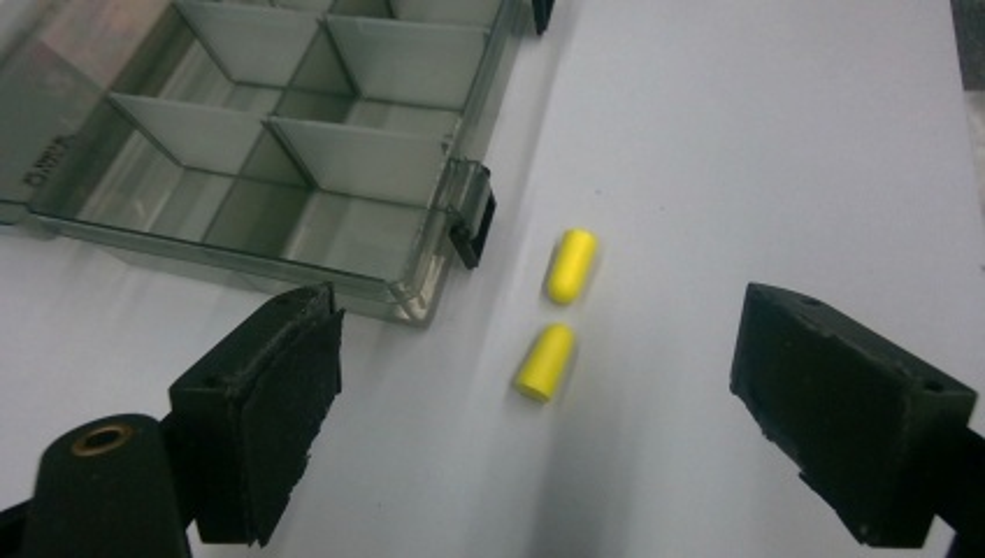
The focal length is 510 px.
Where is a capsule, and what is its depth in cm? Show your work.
Pixel: (542, 373)
Edges: (529, 397), (565, 326)
Span in the image = √((565 − 529)² + (397 − 326)²) = 80 px
Actual span ≈ 2.5 cm
Depth = focal length × actual span / span in the image = 510 × 2.5 / 80 = 15.9 cm
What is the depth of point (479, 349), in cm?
17.3
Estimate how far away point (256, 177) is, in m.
0.166
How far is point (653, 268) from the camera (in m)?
0.180
